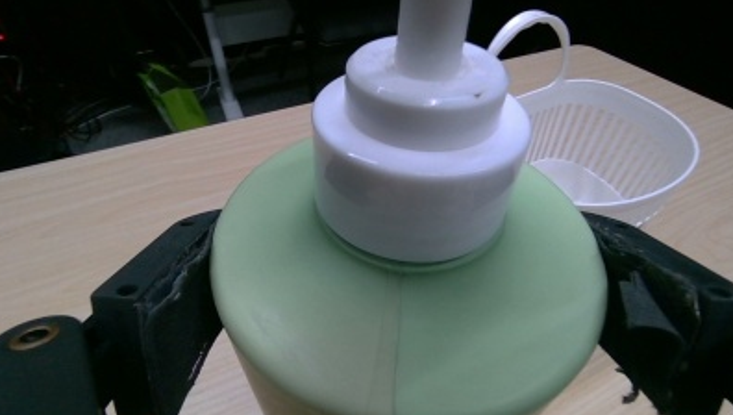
In this photo, of pixel (674,123) and pixel (111,251), the more distant one is pixel (111,251).
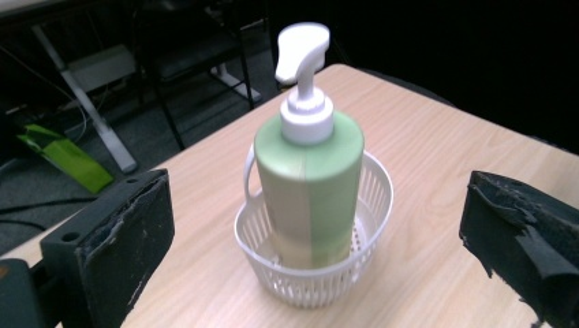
In this photo, of the bottle at (310,187) and pixel (74,222), the more distant one is the bottle at (310,187).
